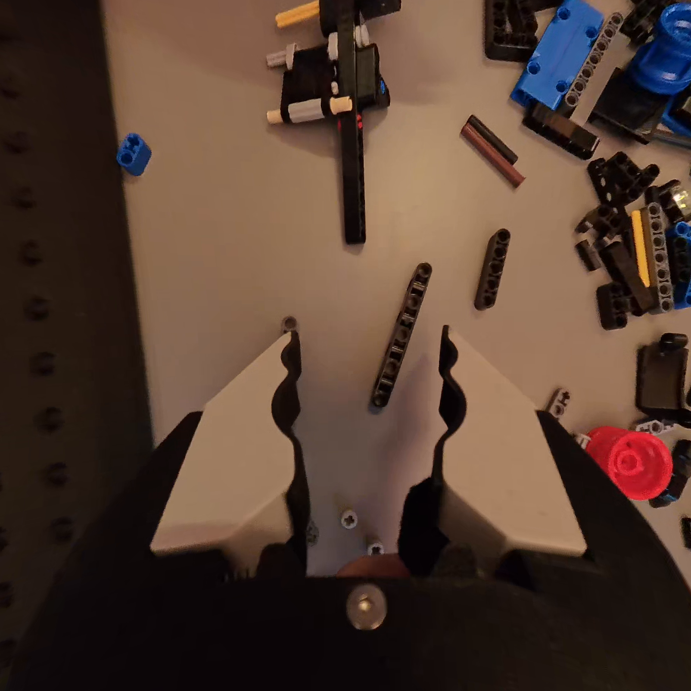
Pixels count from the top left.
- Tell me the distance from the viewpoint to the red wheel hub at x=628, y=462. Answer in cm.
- Roughly 15.3 cm
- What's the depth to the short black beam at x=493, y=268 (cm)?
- Roughly 16.7 cm
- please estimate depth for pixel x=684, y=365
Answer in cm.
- Roughly 16.4 cm
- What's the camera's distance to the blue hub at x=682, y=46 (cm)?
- Roughly 15.3 cm
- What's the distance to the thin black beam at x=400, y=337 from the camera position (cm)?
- Roughly 16.3 cm
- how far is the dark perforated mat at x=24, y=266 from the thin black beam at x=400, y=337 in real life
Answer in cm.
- Roughly 15.3 cm
